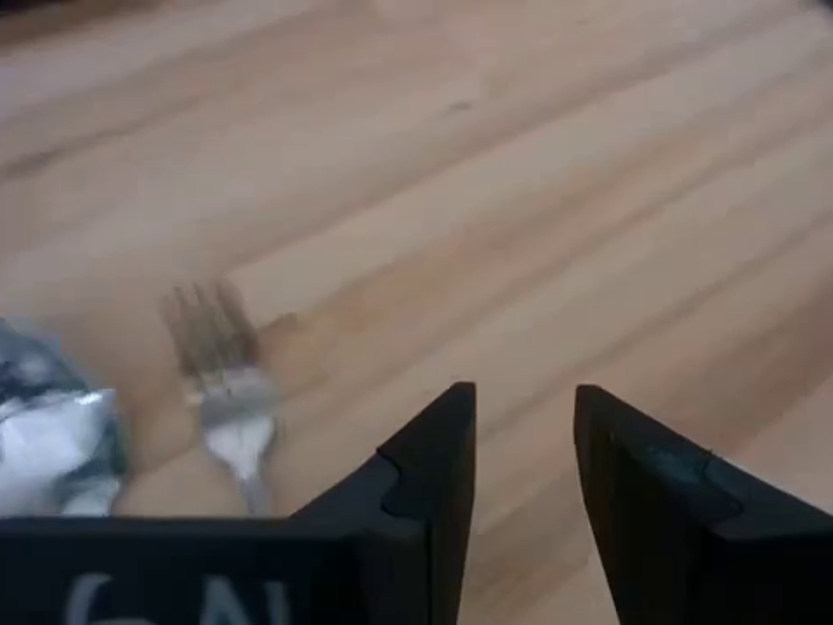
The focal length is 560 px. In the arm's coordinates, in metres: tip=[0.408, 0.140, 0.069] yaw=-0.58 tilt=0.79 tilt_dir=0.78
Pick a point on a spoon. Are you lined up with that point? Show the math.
Spoon: at (18, 426)
Where the gripper would land if lowered vertically: (466, 473)
Offset right in the image ≈ -0.121 m
Offset up in the image ≈ 0.006 m
Image right, in the arm's axes = (cos(yaw), sin(yaw)) = (cos(-0.58), sin(-0.58)) = (0.836, -0.548)
Image up, in the arm's axes = (-sin(yaw), cos(yaw)) = (0.548, 0.836)
Move = offset right × image right + offset up × image up = -0.121 × (0.836, -0.548) + 0.006 × (0.548, 0.836) = (-0.098, 0.071) m
Target = tip + move = (0.408, 0.140) + (-0.098, 0.071) = (0.310, 0.211) m
Length of the move = √((-0.098)² + 0.071²) = 0.121 m
Lined up (within 0.02 m)? 0.121 ≥ 0.02, so no
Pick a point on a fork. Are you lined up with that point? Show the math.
Fork: at (221, 372)
Where the gripper would land if lowered vertically: (466, 473)
Offset right in the image ≈ -0.078 m
Offset up in the image ≈ 0.028 m
Image right, in the arm's axes = (cos(yaw), sin(yaw)) = (cos(-0.58), sin(-0.58)) = (0.836, -0.548)
Image up, in the arm's axes = (-sin(yaw), cos(yaw)) = (0.548, 0.836)
Move = offset right × image right + offset up × image up = -0.078 × (0.836, -0.548) + 0.028 × (0.548, 0.836) = (-0.050, 0.066) m
Target = tip + move = (0.408, 0.140) + (-0.050, 0.066) = (0.358, 0.206) m
Length of the move = √((-0.050)² + 0.066²) = 0.083 m
Lined up (within 0.02 m)? 0.083 ≥ 0.02, so no
